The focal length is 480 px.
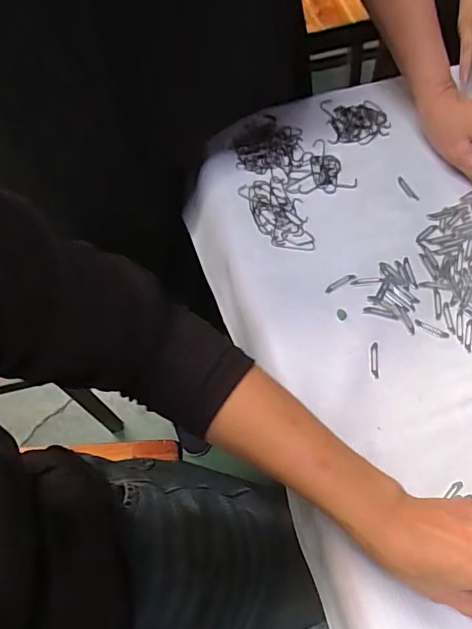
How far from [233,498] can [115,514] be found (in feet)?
0.50

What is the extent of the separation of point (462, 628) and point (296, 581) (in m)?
0.19

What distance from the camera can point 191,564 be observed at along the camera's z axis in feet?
1.29

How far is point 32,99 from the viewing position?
0.52 m

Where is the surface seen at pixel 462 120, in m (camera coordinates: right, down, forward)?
(0.226, -0.180, 0.501)

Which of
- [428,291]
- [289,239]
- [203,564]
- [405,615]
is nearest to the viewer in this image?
[405,615]

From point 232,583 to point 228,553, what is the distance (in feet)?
0.10

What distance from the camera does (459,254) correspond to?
0.47 m

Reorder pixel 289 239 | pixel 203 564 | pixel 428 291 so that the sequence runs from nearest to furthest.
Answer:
pixel 203 564
pixel 428 291
pixel 289 239

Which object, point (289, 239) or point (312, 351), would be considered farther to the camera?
point (289, 239)

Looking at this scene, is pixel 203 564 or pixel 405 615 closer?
pixel 405 615

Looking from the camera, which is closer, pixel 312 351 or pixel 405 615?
pixel 405 615

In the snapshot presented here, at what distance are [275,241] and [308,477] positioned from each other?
0.28m

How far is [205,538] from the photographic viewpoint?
16.61 inches

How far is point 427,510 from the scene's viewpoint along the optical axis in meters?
0.28

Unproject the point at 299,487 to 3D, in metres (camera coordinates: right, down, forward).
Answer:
(0.041, 0.116, 0.297)

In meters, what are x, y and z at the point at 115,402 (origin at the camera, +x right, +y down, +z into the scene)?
(-0.305, 0.253, 1.305)

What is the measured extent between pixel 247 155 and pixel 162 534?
397mm

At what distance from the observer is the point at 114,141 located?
556mm

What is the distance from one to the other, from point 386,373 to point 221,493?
225 millimetres

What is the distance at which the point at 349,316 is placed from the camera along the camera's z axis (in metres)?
0.45

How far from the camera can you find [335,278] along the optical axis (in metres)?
0.47

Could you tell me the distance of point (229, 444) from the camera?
0.32 m
